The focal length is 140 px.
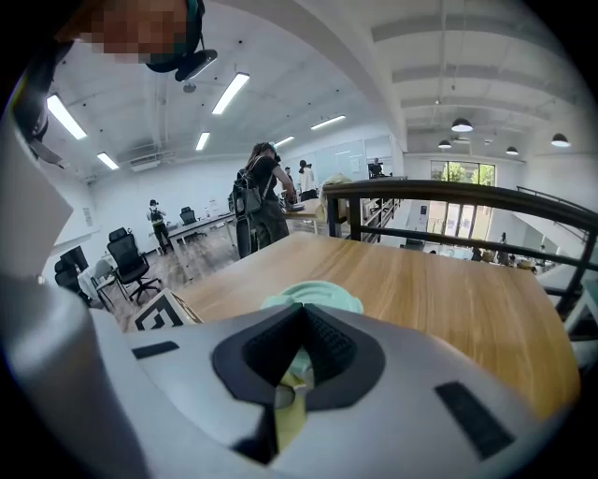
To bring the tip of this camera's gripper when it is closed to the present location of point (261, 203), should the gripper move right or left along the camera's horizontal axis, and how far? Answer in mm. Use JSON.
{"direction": "left", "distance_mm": 363}

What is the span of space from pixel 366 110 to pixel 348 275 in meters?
5.314

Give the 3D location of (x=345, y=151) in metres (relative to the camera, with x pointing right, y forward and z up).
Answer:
(1.541, 4.551, 3.087)

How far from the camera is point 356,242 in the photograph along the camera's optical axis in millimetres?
627

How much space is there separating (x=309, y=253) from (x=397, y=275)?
0.350 meters

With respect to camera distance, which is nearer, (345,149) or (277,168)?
(277,168)

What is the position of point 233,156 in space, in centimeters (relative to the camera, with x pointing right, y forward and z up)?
(-295.4, 517.8, 338.0)

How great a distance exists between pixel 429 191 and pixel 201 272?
3.232 meters

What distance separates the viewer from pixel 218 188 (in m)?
5.027

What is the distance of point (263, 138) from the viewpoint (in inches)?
221.67

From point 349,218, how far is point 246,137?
21.967 ft

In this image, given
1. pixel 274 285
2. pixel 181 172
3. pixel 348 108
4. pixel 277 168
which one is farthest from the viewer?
pixel 181 172

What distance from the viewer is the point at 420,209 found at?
4.841 meters

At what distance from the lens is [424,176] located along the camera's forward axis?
14.938 ft

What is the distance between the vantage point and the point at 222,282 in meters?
0.479

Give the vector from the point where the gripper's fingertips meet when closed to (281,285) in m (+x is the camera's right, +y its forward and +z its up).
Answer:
(-0.059, 0.321, -0.103)

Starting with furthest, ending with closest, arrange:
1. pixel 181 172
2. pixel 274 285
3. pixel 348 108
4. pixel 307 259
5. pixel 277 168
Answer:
pixel 181 172 → pixel 348 108 → pixel 277 168 → pixel 307 259 → pixel 274 285

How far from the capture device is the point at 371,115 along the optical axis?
3.374 meters

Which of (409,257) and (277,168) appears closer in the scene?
(409,257)

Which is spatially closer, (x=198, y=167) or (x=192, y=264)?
(x=192, y=264)

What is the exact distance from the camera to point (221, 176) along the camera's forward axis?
198.84 inches

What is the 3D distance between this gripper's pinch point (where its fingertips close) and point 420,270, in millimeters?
469

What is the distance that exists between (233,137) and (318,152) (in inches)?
141.23

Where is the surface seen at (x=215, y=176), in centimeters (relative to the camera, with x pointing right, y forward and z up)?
(-349.8, 488.3, 240.2)

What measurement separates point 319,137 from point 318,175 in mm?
1490

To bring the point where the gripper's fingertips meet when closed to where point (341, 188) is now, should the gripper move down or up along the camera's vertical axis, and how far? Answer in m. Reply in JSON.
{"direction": "up", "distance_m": 0.302}

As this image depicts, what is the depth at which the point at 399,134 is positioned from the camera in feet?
9.591
